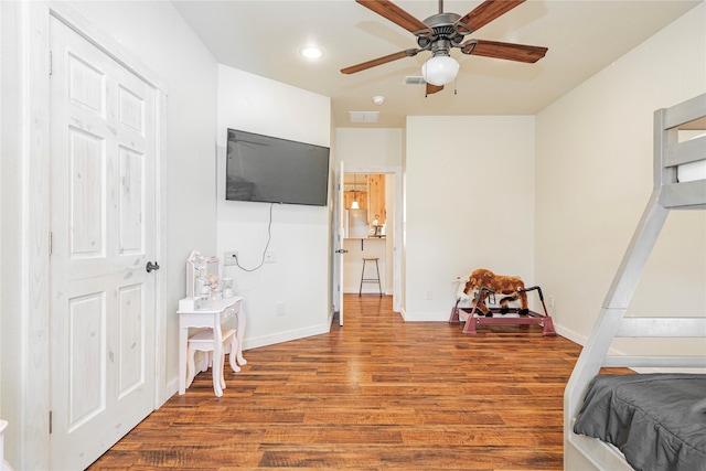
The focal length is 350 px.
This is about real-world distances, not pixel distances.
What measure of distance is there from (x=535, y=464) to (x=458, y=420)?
1.59 feet

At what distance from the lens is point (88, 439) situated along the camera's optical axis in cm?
172

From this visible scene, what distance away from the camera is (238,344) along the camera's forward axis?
9.85 ft

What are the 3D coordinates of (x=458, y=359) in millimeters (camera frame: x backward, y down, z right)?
(-3234, 1131, 965)

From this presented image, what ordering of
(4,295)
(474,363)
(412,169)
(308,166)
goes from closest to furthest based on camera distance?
(4,295)
(474,363)
(308,166)
(412,169)

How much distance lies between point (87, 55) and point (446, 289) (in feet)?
14.1

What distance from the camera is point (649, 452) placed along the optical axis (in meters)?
1.07

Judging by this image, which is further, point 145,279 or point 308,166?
point 308,166

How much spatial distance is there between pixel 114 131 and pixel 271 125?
1.87m

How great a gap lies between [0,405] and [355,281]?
20.1 ft

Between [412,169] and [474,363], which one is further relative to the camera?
[412,169]

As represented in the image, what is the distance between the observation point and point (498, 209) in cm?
476

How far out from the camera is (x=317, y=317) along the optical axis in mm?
4035

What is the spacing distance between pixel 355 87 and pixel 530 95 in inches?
78.1

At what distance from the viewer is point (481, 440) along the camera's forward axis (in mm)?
1933

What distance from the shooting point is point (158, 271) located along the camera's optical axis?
2.28m

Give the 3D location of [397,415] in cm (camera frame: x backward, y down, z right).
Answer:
(-219, 112, 28)

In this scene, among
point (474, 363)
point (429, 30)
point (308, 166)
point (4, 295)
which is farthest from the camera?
point (308, 166)

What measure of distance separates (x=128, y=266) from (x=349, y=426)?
1569 mm

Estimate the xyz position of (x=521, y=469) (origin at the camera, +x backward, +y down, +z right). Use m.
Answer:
(-1.69, 1.12, 0.81)

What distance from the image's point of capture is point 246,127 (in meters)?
3.44

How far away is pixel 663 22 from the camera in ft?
8.51

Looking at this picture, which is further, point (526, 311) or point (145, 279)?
point (526, 311)
